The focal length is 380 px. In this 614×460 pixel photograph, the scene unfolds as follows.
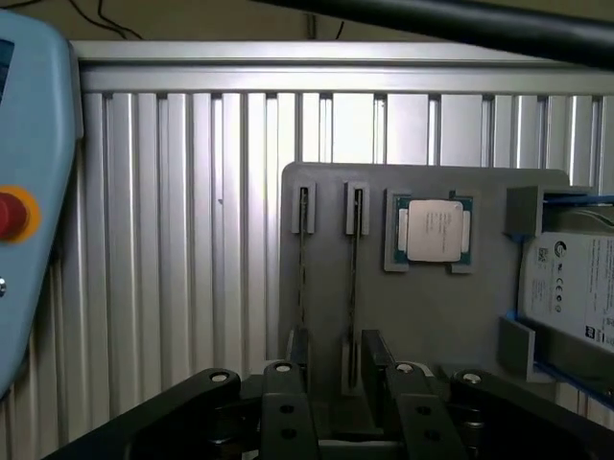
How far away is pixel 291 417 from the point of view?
0.270ft

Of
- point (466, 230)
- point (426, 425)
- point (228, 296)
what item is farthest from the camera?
point (228, 296)

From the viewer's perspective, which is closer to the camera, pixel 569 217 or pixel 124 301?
pixel 569 217

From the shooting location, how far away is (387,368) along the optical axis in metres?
0.113

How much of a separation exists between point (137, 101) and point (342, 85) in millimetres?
150

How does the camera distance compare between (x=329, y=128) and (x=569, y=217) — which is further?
(x=329, y=128)

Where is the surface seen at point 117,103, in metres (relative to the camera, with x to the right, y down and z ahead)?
(-0.138, -0.096, 0.274)

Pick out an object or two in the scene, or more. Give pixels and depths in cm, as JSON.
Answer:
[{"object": "ram", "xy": [353, 272], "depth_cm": 27.1}, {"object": "processor", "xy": [434, 232], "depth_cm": 25.8}, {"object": "grey tray", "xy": [432, 316], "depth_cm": 27.5}, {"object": "hard drive", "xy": [576, 287], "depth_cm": 21.3}]

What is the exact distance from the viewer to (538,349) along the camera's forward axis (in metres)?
0.244

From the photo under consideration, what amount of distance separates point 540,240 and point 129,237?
287 mm

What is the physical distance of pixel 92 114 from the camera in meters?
0.275

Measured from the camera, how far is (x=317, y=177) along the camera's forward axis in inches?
10.64

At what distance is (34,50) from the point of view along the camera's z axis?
236 millimetres

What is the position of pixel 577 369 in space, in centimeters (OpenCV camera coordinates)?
(15.3, 7.7, 21.1)

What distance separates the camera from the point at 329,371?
276 millimetres

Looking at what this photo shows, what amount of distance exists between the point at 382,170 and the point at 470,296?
0.112m

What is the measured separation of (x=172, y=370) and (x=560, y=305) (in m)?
0.269

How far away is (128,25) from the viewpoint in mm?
1069
